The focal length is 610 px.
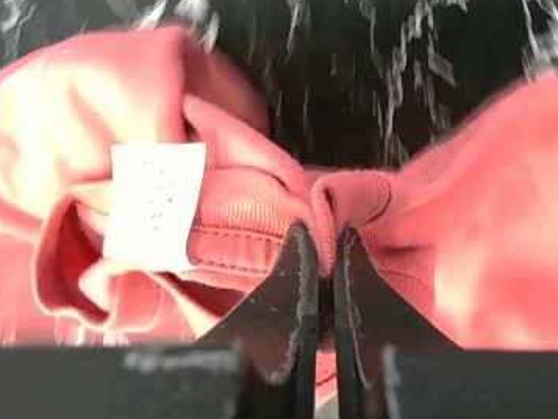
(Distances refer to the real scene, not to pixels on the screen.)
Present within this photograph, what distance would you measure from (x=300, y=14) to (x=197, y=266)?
0.659 ft

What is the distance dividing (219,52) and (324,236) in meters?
0.236

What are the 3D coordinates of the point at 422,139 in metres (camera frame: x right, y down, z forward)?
(0.074, -0.036, 0.309)

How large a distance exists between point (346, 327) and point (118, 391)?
0.057 meters

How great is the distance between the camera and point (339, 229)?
0.460ft

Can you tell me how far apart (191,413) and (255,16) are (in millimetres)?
322

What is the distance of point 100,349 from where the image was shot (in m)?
0.036

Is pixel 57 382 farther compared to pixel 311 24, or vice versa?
pixel 311 24

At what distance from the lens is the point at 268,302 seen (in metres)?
0.098

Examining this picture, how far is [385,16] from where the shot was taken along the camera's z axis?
0.994 feet

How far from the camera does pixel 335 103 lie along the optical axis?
32.5 cm

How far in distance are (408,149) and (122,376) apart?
0.955 ft

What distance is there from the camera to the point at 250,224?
6.34 inches

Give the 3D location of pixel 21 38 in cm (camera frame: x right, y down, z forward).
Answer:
(-16.8, -11.2, 40.7)

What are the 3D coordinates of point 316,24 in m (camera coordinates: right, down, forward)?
(0.020, -0.099, 0.319)

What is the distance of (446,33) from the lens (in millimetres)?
292

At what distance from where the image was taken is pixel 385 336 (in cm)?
8.3

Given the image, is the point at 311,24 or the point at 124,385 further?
the point at 311,24

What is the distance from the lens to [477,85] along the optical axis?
291 mm

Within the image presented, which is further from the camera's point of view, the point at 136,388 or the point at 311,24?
the point at 311,24
